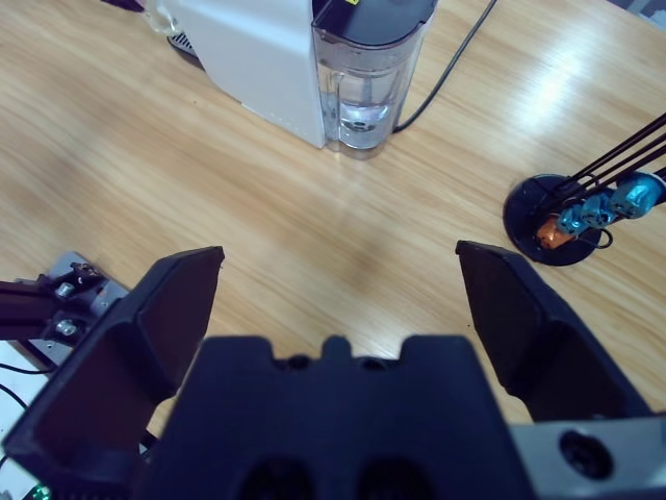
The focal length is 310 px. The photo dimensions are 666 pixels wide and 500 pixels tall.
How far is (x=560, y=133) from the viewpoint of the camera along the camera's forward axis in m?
0.38

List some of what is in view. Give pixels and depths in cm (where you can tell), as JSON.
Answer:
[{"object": "white coffee machine", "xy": [261, 53], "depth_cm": 28.1}, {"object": "cable", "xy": [458, 53]}, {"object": "black capsule stand", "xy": [526, 214], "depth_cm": 35.7}]

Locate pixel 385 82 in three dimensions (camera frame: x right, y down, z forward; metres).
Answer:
(0.038, -0.153, 0.261)

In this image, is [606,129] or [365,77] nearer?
[365,77]

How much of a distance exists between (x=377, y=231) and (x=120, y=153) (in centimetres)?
34.5

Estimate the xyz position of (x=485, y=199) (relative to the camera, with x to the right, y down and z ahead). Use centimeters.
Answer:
(17.4, -7.8, 37.2)

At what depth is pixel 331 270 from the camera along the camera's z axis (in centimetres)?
36.2

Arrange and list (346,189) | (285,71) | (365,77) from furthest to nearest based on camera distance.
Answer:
(346,189) > (285,71) > (365,77)

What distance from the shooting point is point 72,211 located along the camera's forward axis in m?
0.38

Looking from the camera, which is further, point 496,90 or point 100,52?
point 100,52

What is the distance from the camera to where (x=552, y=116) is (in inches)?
15.28

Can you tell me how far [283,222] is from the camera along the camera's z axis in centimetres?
37.3

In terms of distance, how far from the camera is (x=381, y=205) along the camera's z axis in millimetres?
374

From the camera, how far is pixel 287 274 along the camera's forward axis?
362 mm

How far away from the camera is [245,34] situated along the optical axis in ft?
0.89

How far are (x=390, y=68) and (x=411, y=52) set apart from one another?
0.86 inches

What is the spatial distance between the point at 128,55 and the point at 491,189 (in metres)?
0.52

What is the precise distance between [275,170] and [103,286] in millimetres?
243
